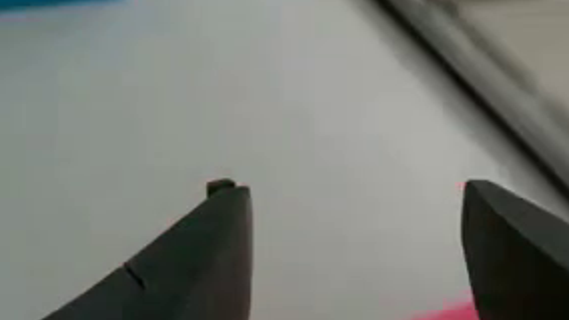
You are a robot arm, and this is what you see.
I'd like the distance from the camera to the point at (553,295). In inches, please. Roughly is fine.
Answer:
3 in
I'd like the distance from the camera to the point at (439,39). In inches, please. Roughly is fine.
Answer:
19 in
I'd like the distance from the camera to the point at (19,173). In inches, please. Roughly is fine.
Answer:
14 in
